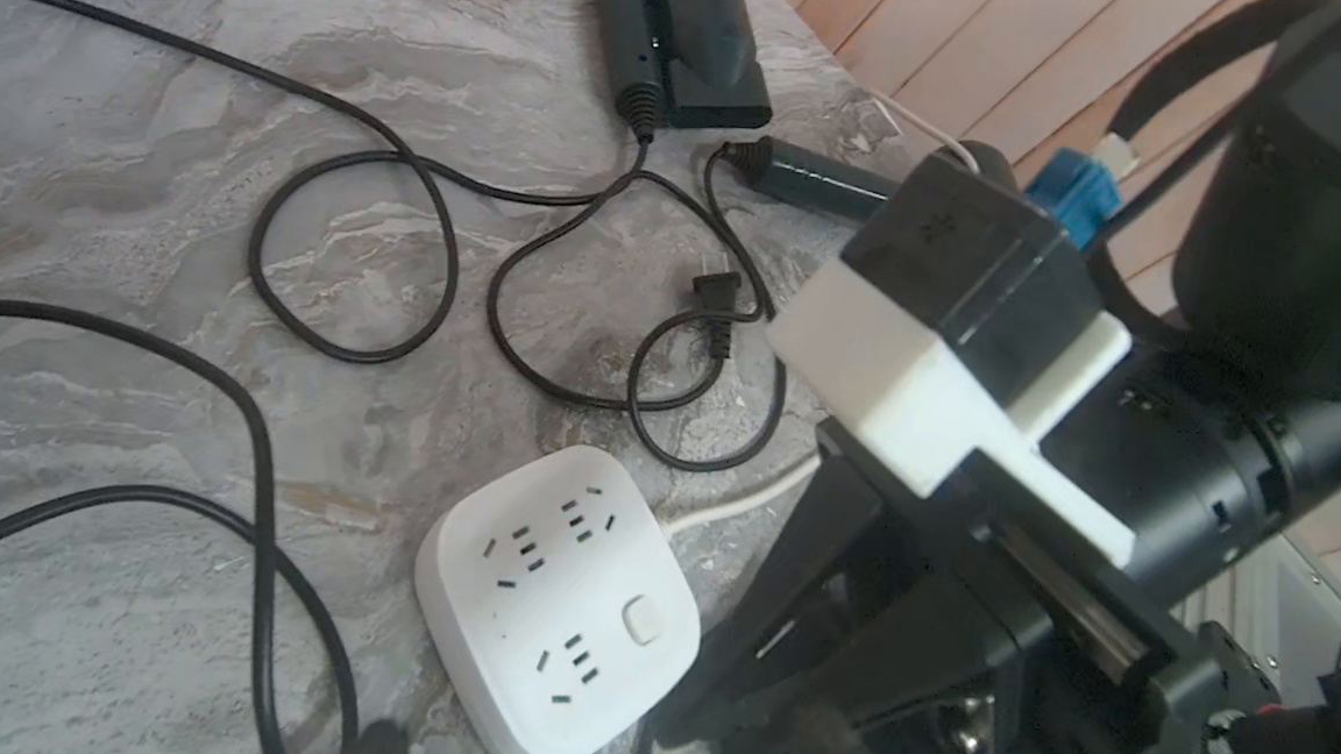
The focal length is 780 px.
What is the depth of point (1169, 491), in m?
0.18
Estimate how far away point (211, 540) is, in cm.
27.2
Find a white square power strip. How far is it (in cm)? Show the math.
Location: (548, 580)
Edges: (445, 665), (672, 554)
Apparent size = sqrt((672 - 445)**2 + (665 - 554)**2) = 253 px
True size ~ 9.8 cm
Depth = focal length * true size / apparent size = 780 * 9.8 / 253 = 30.2 cm
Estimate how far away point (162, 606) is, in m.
0.26
